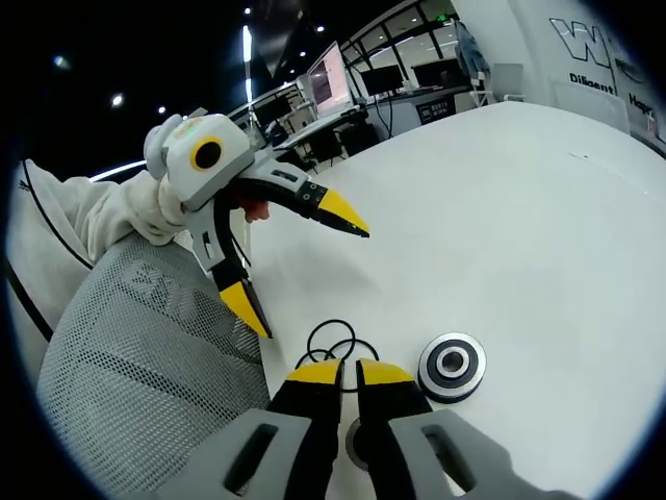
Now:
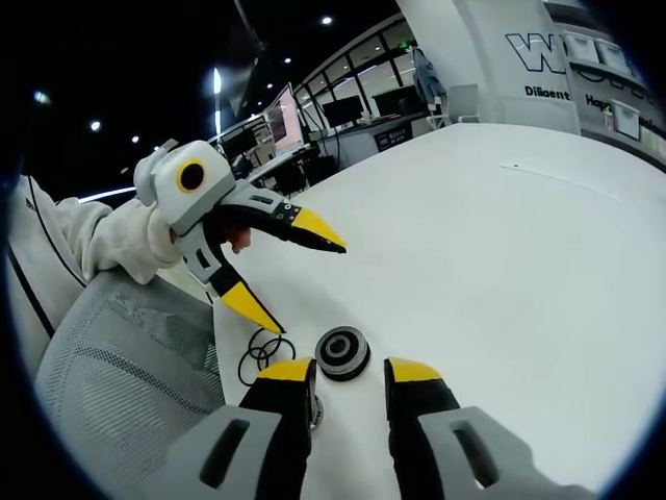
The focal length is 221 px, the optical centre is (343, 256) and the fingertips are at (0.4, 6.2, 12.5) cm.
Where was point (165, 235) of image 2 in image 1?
[177, 206]
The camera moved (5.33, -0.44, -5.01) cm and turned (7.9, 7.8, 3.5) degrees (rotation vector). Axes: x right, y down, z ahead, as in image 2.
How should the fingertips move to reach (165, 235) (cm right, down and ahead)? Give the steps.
Match in image 1: (177, 206)
Lens distortion: too large to triangulate
Depth by eye ≈ 17.6 cm
Right of the camera ≈ -18.6 cm
Down from the camera ≈ -2.2 cm
Offset = (right, down, depth) - fingertips = (-18.6, -2.2, 17.6) - (0.4, 6.2, 12.5) = (-19.0, -8.4, 5.1) cm
Is that point where the fingertips would close? no
